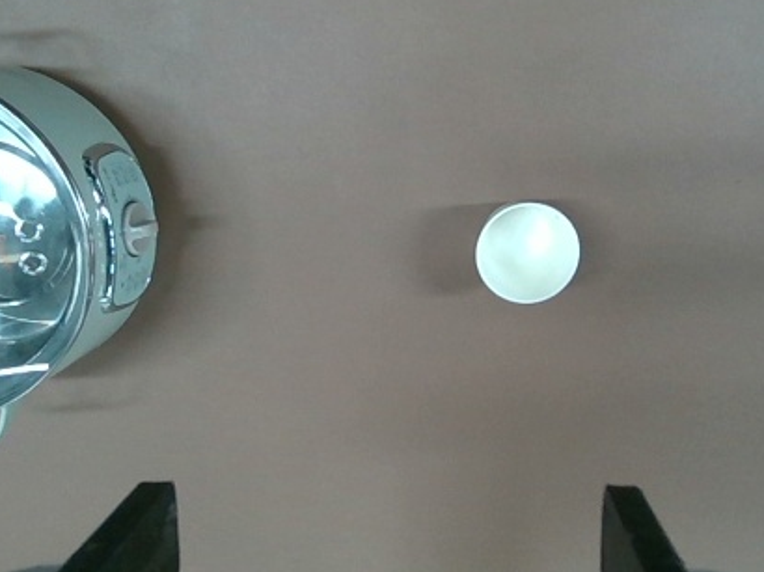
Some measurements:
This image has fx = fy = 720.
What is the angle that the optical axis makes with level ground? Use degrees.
76 degrees
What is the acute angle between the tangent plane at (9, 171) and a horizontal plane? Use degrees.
28 degrees
